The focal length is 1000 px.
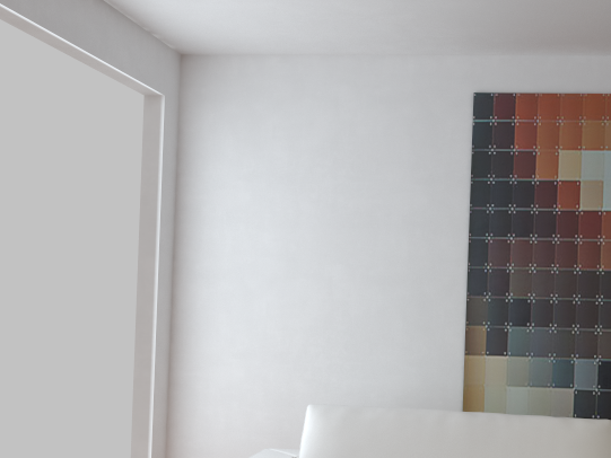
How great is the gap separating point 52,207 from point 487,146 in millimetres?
3102

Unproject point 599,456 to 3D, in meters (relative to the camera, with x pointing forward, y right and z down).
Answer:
(3.92, 1.18, 0.92)

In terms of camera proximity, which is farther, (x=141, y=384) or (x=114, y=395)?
(x=114, y=395)

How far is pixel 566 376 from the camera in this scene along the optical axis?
15.4 feet

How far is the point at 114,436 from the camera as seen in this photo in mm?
6393

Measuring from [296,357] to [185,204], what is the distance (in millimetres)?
965

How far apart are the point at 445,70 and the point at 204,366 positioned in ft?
6.28

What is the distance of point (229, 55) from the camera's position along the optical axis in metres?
5.20

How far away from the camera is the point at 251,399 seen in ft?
16.6

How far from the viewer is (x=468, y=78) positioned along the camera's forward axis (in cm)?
492

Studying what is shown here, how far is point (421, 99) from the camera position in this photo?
4965 mm

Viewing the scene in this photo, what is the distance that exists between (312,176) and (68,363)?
7.91 ft

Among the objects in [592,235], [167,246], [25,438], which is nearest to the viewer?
[592,235]

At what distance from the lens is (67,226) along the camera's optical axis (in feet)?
21.9

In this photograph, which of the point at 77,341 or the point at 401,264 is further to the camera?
the point at 77,341

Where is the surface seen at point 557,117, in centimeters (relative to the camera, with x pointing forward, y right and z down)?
(480, 122, -54)

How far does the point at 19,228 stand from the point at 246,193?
6.94 feet

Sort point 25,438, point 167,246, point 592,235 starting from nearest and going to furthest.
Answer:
1. point 592,235
2. point 167,246
3. point 25,438

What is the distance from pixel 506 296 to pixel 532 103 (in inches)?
37.3

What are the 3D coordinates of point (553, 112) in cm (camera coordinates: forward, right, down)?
(481, 120, -57)

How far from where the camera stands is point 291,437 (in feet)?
16.4

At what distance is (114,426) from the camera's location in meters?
6.41

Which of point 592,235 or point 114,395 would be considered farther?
point 114,395
